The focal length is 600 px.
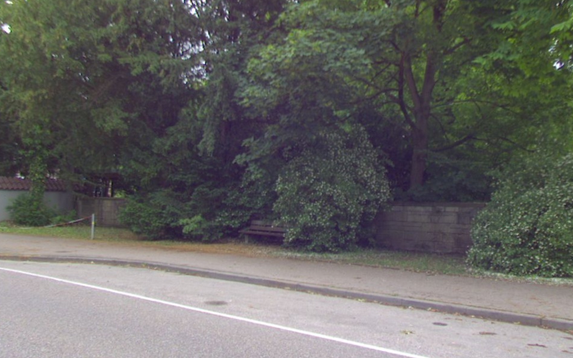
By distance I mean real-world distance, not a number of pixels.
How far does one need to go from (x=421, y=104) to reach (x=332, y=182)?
3882 millimetres

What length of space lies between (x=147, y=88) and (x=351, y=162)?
7.03 meters

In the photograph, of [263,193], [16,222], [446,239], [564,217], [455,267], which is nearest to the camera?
[564,217]

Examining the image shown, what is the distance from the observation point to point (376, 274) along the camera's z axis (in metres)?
11.6

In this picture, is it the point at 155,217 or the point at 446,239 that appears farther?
the point at 155,217

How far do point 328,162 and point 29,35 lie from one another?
8.17 m

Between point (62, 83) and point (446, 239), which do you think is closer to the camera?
point (446, 239)

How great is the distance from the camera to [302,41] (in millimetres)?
10750

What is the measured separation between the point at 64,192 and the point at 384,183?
17.3m

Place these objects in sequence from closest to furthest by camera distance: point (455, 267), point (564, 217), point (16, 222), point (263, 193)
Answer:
point (564, 217) < point (455, 267) < point (263, 193) < point (16, 222)

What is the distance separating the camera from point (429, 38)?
13607mm

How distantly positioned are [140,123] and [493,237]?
10.9 m

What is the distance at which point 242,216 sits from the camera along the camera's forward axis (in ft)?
57.3

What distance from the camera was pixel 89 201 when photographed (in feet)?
87.1

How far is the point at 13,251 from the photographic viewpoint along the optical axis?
49.0ft

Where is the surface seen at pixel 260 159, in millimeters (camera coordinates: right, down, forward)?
(-634, -479, 14838)

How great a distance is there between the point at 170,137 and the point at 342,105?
6.87 m

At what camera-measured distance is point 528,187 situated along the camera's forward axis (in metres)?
11.9

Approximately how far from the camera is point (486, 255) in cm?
1189

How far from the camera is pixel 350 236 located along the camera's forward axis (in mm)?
14731

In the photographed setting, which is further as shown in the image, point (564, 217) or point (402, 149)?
point (402, 149)

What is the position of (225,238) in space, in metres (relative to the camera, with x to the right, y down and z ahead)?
(-1.83, 1.74, 18.03)

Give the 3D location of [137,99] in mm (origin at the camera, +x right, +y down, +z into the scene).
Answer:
(-4635, -2405, 18598)
